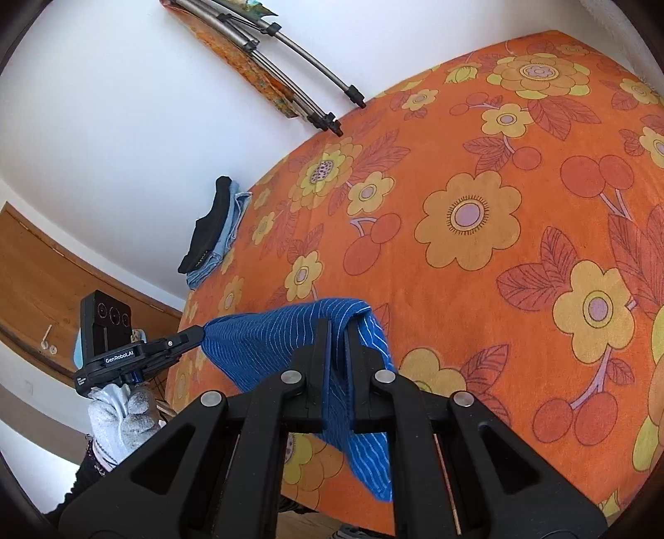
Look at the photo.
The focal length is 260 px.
[INFO] measured distance the folded drying rack near (272, 64) to the surface at (527, 265): 0.467 m
[INFO] greater camera distance (the surface at (247, 139), the folded drying rack near (272, 64)): the surface at (247, 139)
[INFO] the surface at (209, 57) depth (from camera): 0.366 m
[INFO] the surface at (527, 265) z-depth: 0.147 m
[INFO] the surface at (379, 303) or the surface at (420, 74) in front: the surface at (379, 303)
[INFO] the surface at (516, 392) distance from viewpoint: 0.116 m
